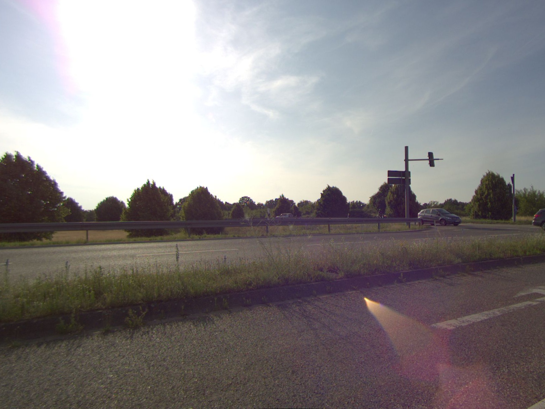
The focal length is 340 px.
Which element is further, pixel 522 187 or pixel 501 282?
pixel 522 187

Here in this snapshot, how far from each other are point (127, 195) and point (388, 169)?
24.4m

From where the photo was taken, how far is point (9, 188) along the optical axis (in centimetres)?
1927

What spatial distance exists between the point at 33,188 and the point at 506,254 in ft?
79.8

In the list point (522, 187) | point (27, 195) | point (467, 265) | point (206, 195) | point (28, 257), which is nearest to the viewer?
point (467, 265)

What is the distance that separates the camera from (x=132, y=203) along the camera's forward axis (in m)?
30.5

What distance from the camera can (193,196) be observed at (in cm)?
4477

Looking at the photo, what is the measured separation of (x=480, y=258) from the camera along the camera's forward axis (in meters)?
8.31

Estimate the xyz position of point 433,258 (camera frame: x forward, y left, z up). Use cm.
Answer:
(789, -391, -125)

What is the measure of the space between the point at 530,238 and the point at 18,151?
86.8 feet

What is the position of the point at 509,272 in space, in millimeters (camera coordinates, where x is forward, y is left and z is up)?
(7222, -5339, -1461)

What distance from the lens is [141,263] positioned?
816 centimetres

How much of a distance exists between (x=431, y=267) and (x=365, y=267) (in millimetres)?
1655

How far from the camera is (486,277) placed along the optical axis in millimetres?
6826

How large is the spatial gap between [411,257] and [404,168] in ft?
85.6

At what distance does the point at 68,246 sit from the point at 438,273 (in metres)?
10.8

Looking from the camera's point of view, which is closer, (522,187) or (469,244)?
(469,244)

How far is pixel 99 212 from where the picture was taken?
79.4 m

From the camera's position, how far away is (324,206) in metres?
70.2

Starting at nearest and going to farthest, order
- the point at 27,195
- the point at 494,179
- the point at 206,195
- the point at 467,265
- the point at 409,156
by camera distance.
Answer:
the point at 467,265 → the point at 27,195 → the point at 409,156 → the point at 206,195 → the point at 494,179

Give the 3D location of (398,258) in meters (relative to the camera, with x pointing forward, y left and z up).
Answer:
(7.59, -2.91, -1.19)

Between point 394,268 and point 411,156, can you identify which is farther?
point 411,156

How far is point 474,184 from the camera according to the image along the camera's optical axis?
52729mm
